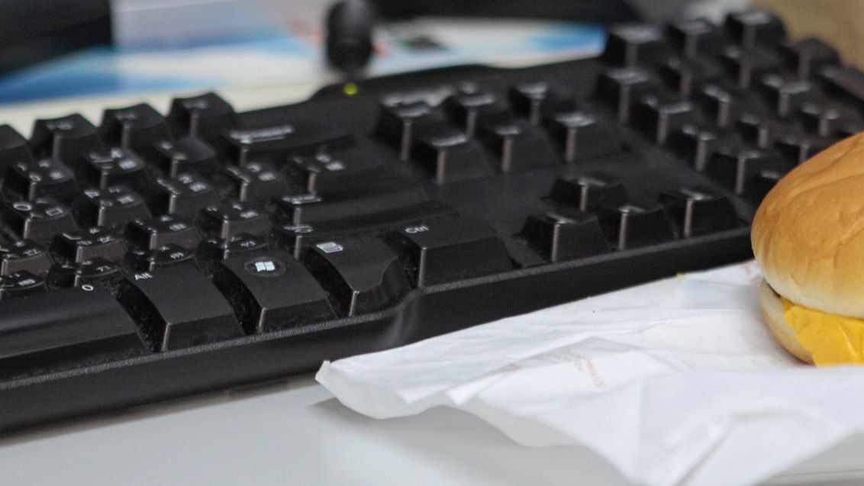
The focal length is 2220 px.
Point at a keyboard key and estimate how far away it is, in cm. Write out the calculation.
Pixel: (357, 207)
Edge pixels: (275, 214), (429, 201)
Size in pixels = sqrt((429 - 275)**2 + (214 - 201)**2) = 155 px
Actual size ~ 4.2 cm
Distance = focal length * actual size / size in pixels = 2220 * 4.2 / 155 = 60.2 cm
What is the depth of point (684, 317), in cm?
58.2
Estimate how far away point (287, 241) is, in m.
0.590
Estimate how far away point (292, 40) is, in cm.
86.4
